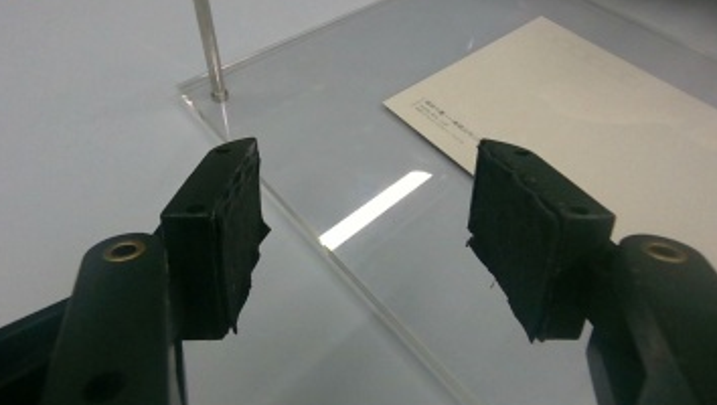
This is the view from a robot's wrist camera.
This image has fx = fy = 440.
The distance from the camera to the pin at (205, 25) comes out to 7.6 in.
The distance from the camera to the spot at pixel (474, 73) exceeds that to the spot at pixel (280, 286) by 3.2 in.
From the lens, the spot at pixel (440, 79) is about 9.1 in away.
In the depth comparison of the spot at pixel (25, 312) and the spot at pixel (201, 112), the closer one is the spot at pixel (25, 312).
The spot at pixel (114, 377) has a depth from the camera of 2.0 in.
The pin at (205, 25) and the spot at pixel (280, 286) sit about 4.9 in from each other.
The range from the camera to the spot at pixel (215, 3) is 10.3 in.
